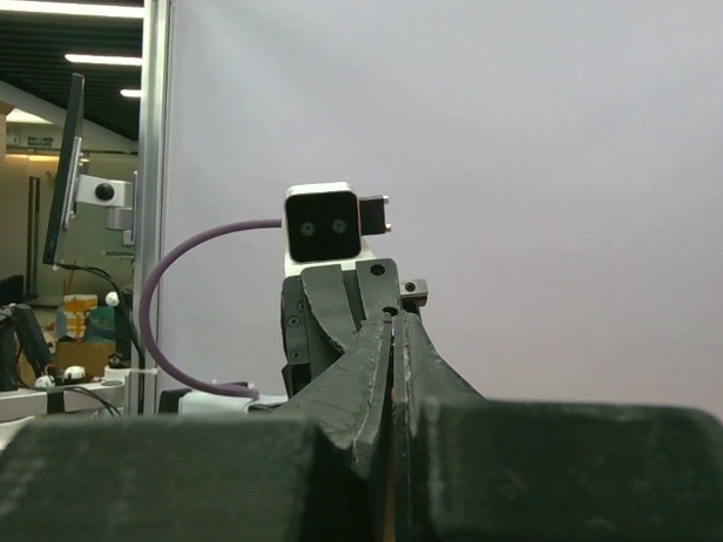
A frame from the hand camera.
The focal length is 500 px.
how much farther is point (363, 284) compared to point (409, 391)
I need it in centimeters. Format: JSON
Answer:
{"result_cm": 16.8}
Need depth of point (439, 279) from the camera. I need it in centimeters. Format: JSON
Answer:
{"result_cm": 71.8}
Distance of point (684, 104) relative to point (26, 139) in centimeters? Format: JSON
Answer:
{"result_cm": 574.8}
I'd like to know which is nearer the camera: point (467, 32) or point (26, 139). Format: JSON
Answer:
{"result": "point (467, 32)"}
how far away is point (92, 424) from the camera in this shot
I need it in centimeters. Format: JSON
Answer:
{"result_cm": 3.6}
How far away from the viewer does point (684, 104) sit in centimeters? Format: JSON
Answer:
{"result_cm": 69.3}
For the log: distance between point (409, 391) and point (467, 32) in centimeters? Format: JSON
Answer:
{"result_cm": 73.5}
